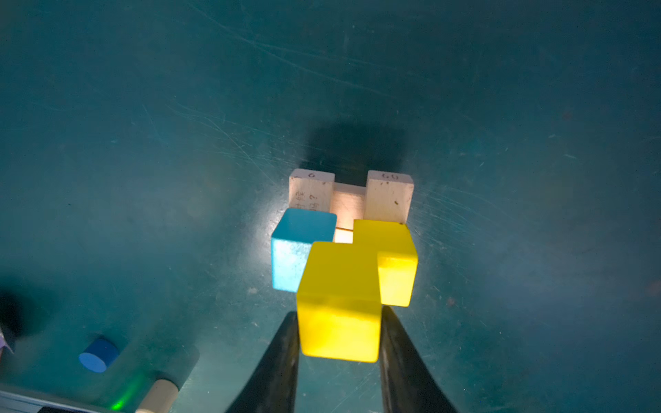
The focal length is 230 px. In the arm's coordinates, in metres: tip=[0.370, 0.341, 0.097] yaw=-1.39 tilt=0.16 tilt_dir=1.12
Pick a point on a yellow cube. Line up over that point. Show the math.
Yellow cube: at (393, 257)
Spot straight below the gripper: (330, 321)
Error right in the image ≈ 0.026 m
Error up in the image ≈ 0.015 m
Image right, in the arm's axes = (cos(yaw), sin(yaw)) = (cos(-1.39), sin(-1.39)) = (0.180, -0.984)
Image up, in the arm's axes = (-sin(yaw), cos(yaw)) = (0.984, 0.180)
Move = error right × image right + error up × image up = 0.026 × (0.180, -0.984) + 0.015 × (0.984, 0.180) = (0.019, -0.023) m
Goal = tip + move = (0.370, 0.341) + (0.019, -0.023) = (0.389, 0.318) m
Distance to move = √(0.019² + (-0.023)²) = 0.030 m
Lined up before moving (within 0.02 m)? 0.030 ≥ 0.02, so no
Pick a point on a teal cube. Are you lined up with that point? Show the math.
Teal cube: at (300, 236)
Spot straight below the gripper: (330, 321)
Error right in the image ≈ -0.017 m
Error up in the image ≈ 0.021 m
Image right, in the arm's axes = (cos(yaw), sin(yaw)) = (cos(-1.39), sin(-1.39)) = (0.180, -0.984)
Image up, in the arm's axes = (-sin(yaw), cos(yaw)) = (0.984, 0.180)
Move = error right × image right + error up × image up = -0.017 × (0.180, -0.984) + 0.021 × (0.984, 0.180) = (0.018, 0.021) m
Goal = tip + move = (0.370, 0.341) + (0.018, 0.021) = (0.388, 0.362) m
Distance to move = √(0.018² + 0.021²) = 0.028 m
Lined up (within 0.02 m)? 0.028 ≥ 0.02, so no
